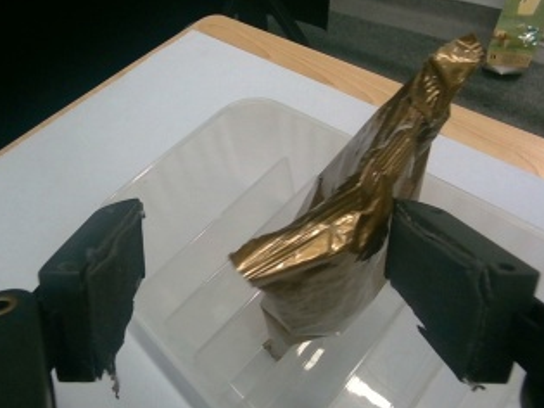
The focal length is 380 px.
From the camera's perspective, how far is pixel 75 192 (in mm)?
325

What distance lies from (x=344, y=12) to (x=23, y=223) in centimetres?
164.1

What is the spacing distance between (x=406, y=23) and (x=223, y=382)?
1642mm

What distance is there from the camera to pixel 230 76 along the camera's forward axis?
408 millimetres

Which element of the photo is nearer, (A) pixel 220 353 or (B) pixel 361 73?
(A) pixel 220 353

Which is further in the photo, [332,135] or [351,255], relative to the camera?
[332,135]

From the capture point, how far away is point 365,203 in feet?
0.253

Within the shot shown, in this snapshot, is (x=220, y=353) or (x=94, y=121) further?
(x=94, y=121)

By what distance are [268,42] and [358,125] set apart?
0.192 meters

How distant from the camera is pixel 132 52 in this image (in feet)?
1.734

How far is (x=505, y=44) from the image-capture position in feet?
4.135

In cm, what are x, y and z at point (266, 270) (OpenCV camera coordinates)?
(-0.1, 1.3, 7.3)

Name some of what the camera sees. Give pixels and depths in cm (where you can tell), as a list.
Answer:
- clear plastic tub (215, 158)
- crumpled gold foil pouch (365, 203): 7.7 cm

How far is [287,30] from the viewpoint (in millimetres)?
1349

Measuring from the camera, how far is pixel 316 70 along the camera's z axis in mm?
424

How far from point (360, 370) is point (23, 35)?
1.567 ft

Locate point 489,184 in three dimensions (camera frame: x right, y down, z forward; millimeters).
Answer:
(165, -15, 303)

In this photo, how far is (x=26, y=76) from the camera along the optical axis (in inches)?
16.59
